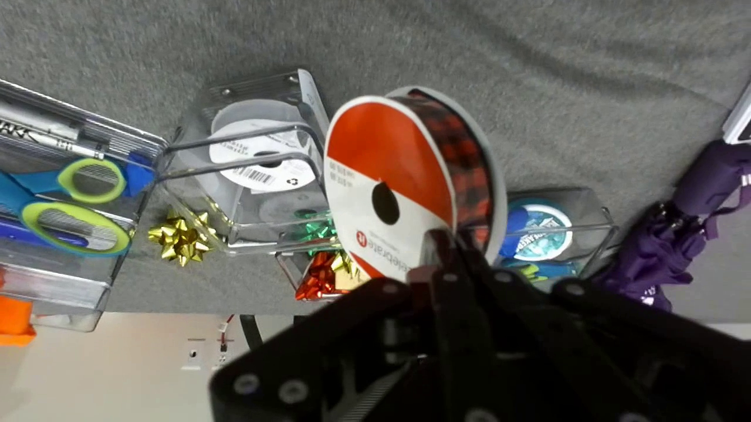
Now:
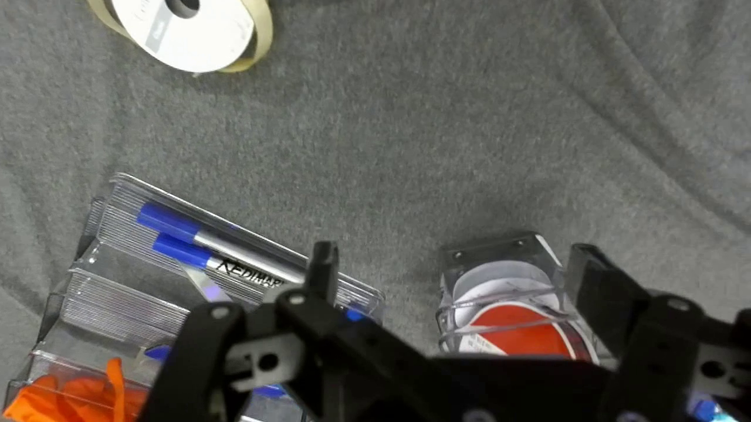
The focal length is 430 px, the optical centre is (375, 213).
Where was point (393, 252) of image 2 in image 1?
[153, 91]
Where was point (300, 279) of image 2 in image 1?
[44, 123]
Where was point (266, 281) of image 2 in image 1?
[1, 127]
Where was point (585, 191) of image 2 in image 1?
[346, 10]
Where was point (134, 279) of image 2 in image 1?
out of view
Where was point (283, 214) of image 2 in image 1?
out of view
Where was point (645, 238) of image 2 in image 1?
[429, 71]
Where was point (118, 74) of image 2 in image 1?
out of view
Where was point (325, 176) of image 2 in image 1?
out of view
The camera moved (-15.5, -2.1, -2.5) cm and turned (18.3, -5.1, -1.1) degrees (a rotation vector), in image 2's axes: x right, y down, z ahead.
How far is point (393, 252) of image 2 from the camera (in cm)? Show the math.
In image 1: (153, 91)
Lens distortion: small
With the camera's turn undone = (153, 91) rotated by (-18.3, 5.1, 1.1) degrees = (208, 230)
Parallax in x = 208 − 393 = -185 px
Pixels from centre = 208 − 375 = -167 px
Depth = (focal length × move right − pixels from centre × move ahead) ÷ parallax = (430 × (-15.5) − (-167) × (-2.5)) ÷ (-185) = (-6665 − 417.5) ÷ (-185) = -7082.5 ÷ (-185) = 38.3 cm
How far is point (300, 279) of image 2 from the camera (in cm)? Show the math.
In image 1: (44, 123)
Lens distortion: small
With the camera's turn undone = (44, 123) rotated by (-18.3, 5.1, 1.1) degrees = (106, 258)
Parallax in x = 106 − 300 = -194 px
Pixels from centre = 106 − 375 = -269 px
Depth = (focal length × move right − pixels from centre × move ahead) ÷ parallax = (430 × (-15.5) − (-269) × (-2.5)) ÷ (-194) = (-6665 − 672.5) ÷ (-194) = -7337.5 ÷ (-194) = 37.8 cm
